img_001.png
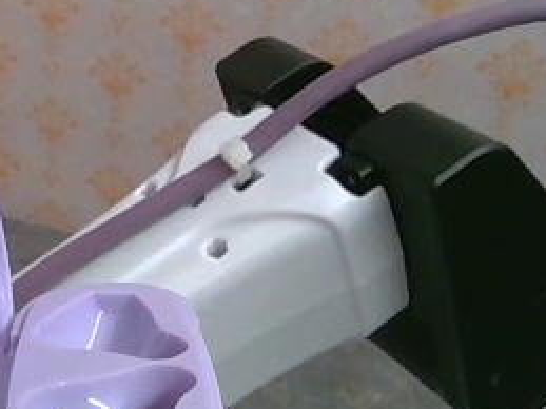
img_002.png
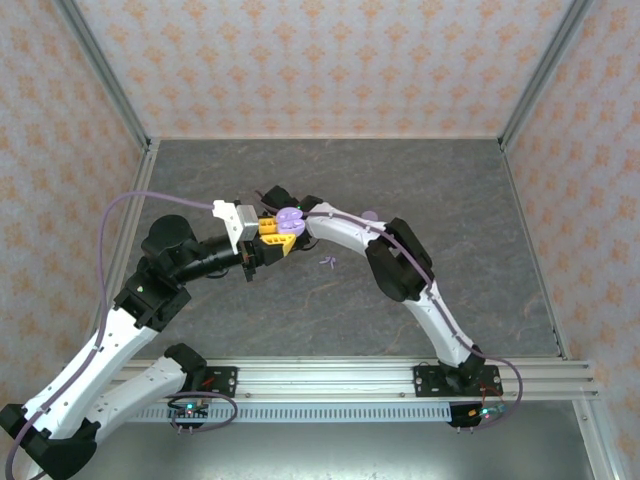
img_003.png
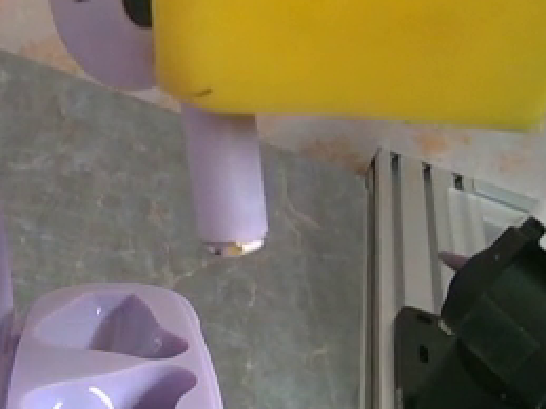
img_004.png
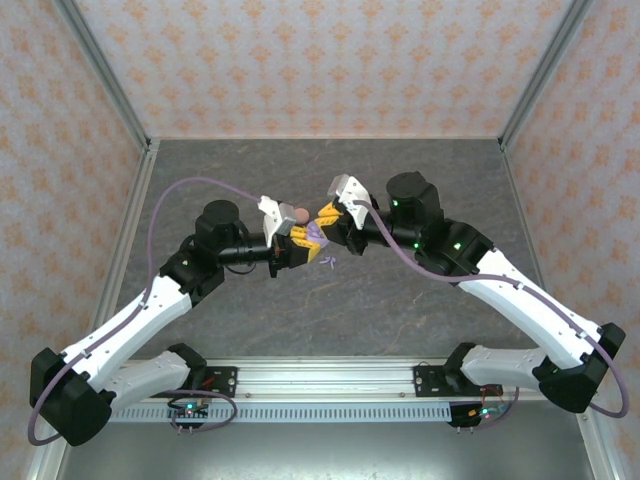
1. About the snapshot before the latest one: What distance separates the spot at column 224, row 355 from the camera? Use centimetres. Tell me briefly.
Looks like 51.5 cm.
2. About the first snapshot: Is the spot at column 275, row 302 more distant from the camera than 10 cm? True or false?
True
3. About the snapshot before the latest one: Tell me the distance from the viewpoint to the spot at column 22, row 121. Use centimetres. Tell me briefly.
Estimated at 62.7 cm.
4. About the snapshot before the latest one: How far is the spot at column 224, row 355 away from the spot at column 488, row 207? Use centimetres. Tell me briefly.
Around 33.9 cm.
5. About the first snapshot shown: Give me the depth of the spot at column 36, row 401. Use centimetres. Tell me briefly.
Approximately 6.8 cm.
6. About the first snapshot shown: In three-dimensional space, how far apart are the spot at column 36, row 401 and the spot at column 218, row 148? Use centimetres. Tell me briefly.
Just about 16.7 cm.
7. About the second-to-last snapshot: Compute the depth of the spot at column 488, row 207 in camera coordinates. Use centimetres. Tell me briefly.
About 76.5 cm.
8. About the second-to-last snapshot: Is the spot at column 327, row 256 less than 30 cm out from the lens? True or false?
False
